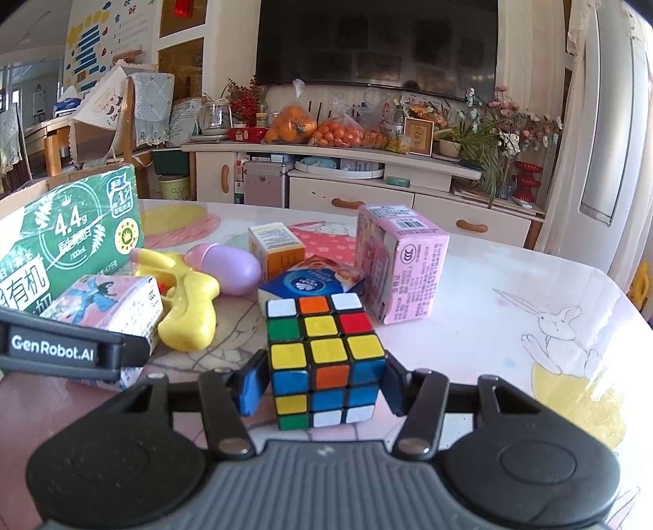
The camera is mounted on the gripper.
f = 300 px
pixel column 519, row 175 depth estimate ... 1139 millimeters
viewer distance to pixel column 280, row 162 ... 1216 millimeters
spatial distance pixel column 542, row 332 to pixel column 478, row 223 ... 1047 millimeters
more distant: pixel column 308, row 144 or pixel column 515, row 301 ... pixel column 308, row 144
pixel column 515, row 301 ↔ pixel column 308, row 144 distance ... 1110 millimeters
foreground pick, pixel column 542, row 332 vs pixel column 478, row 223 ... pixel column 542, row 332
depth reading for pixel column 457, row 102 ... 1123 millimeters
